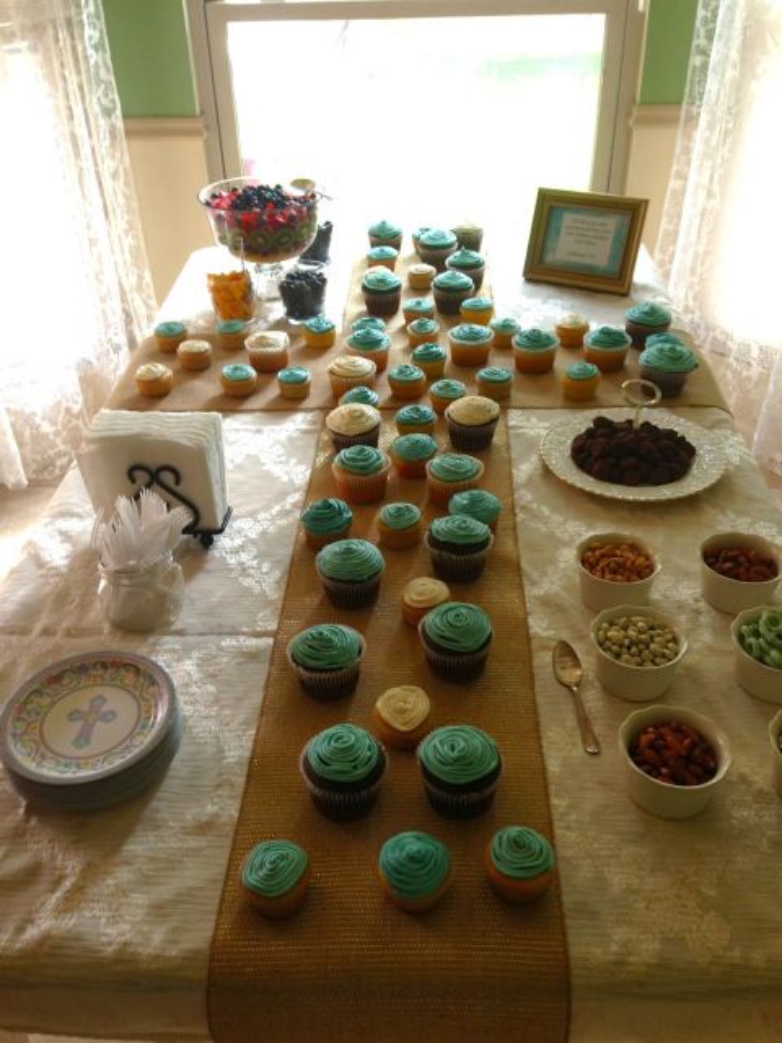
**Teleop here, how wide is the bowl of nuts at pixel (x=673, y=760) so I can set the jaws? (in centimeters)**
10cm.

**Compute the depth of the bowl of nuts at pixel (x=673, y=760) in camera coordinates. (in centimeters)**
127cm.

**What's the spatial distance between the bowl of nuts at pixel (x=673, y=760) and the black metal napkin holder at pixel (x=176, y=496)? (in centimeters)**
62cm.

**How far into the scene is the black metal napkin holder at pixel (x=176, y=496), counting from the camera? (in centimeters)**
156cm.

